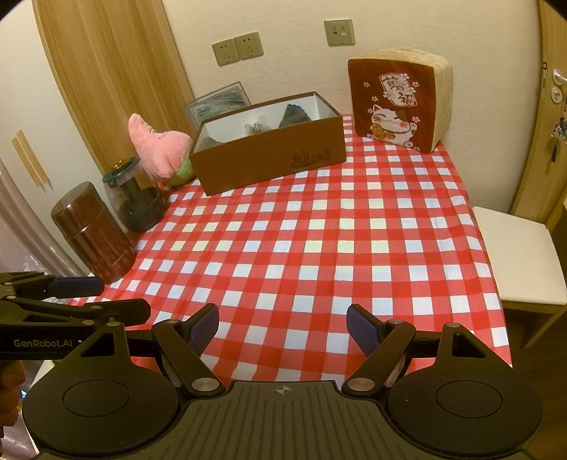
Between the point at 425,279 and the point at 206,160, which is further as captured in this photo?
the point at 206,160

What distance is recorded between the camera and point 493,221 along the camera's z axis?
0.75 meters

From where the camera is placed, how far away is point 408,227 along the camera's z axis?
0.41 metres

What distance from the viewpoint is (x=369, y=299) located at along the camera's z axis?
34.0 cm

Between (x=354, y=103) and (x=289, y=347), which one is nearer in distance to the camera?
(x=289, y=347)

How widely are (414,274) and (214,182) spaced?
45.6 centimetres

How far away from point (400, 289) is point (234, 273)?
25.7cm

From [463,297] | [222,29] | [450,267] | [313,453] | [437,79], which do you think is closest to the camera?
[313,453]

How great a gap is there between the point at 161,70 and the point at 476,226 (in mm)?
963

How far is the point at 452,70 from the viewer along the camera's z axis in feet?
1.56

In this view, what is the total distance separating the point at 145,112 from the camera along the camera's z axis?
645 millimetres

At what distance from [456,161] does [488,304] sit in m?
0.76

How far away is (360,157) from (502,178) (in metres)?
0.73

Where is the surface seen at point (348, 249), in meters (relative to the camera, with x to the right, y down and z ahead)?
(0.105, 0.008, 0.411)

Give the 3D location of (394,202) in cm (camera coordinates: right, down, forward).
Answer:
(21.0, -7.9, 46.3)

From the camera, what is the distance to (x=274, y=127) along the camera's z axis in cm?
73.7

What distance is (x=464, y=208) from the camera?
1.322 feet

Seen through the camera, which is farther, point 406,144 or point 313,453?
point 406,144

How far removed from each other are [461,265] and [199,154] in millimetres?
538

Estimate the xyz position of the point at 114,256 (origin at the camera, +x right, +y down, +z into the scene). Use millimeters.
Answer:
(-334, 22, 453)

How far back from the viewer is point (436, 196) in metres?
0.45

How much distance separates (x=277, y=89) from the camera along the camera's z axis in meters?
0.79

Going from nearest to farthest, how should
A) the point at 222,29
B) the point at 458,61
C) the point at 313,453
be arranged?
the point at 313,453
the point at 458,61
the point at 222,29
